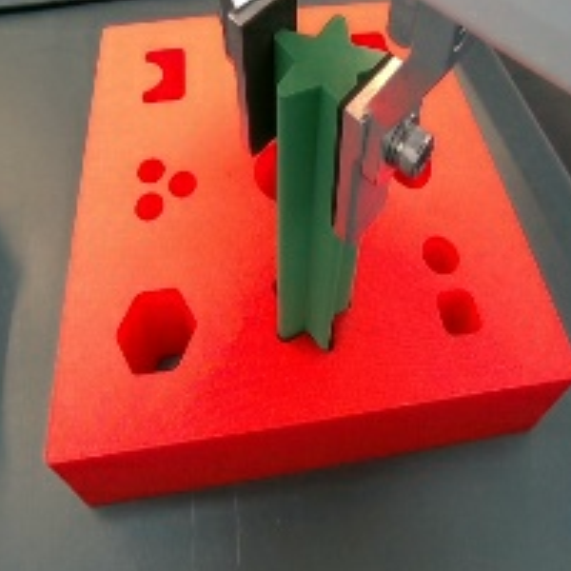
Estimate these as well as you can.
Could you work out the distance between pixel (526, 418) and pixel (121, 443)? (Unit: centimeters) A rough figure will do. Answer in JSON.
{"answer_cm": 19}

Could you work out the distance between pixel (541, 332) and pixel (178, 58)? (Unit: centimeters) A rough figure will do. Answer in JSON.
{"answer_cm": 24}

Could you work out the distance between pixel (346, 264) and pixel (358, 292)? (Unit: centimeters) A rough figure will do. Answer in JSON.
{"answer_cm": 4}

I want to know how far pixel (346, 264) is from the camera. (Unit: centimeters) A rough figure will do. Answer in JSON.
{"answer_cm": 17}

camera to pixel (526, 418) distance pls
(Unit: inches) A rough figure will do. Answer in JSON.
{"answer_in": 9}

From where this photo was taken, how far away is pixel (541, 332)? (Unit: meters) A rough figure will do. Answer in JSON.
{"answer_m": 0.20}

